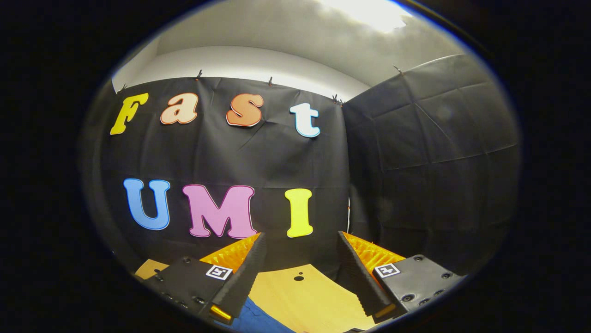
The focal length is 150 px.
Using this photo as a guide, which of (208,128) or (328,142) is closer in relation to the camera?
(208,128)

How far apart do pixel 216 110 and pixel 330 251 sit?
4.091ft

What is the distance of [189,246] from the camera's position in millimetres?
531

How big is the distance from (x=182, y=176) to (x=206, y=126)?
31.4 centimetres

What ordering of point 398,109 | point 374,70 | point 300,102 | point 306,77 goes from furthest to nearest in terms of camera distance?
point 374,70
point 306,77
point 300,102
point 398,109

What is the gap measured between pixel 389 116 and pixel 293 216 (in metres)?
0.949

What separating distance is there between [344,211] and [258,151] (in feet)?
2.381

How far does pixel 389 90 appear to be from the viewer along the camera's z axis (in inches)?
30.81

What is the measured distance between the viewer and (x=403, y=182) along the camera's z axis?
2.276ft

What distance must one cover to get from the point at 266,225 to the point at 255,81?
1.047 m

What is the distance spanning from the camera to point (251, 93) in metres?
0.816

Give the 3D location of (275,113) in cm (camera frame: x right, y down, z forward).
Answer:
(-13.3, -40.6, 86.5)

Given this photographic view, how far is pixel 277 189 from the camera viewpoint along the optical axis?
78.0 centimetres

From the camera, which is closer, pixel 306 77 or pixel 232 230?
pixel 232 230

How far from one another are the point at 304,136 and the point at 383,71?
78.04 inches

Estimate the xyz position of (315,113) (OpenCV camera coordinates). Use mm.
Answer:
(132, -467, 1005)

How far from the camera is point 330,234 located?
88.0cm

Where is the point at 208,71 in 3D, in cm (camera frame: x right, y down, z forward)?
(-65.2, -82.4, 71.4)

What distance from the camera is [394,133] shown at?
77.1 cm

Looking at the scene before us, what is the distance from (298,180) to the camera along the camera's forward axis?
2.807ft

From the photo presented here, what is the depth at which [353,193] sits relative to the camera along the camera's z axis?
3.317 feet

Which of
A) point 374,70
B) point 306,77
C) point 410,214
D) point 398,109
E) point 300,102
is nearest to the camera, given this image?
point 410,214
